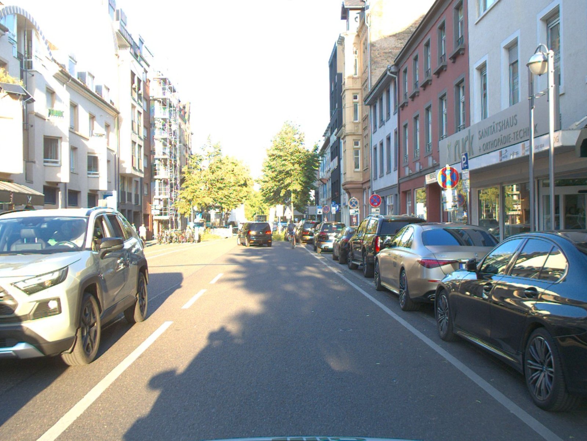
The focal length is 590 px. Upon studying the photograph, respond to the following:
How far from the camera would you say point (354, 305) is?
1080 cm

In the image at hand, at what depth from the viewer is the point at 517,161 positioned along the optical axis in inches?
598

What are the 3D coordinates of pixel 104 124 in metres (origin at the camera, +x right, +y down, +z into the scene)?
(-14.66, -7.11, 45.75)

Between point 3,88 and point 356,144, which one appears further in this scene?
point 356,144

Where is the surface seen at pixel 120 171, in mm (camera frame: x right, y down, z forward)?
(-14668, -3932, 50074)

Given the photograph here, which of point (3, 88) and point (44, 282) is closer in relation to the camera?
point (44, 282)

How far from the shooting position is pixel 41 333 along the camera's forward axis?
5462mm

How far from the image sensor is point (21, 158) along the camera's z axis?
92.8 feet

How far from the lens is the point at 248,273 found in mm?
17801

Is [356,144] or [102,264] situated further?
[356,144]

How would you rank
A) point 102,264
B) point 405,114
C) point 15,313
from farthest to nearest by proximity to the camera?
point 405,114 → point 102,264 → point 15,313

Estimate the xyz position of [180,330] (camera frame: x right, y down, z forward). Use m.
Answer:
(-1.58, 1.46, 8.24)

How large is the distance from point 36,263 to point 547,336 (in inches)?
188

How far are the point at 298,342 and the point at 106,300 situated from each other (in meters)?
2.37

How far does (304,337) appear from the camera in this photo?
775 cm

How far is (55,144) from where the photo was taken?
36033 mm

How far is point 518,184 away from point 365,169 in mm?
27286

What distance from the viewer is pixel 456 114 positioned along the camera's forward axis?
73.7 feet

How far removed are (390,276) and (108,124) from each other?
3951 cm

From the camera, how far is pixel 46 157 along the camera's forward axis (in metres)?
36.7

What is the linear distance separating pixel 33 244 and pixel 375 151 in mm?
35494

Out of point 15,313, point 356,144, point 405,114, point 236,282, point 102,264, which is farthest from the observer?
point 356,144

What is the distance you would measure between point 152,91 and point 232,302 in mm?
55450
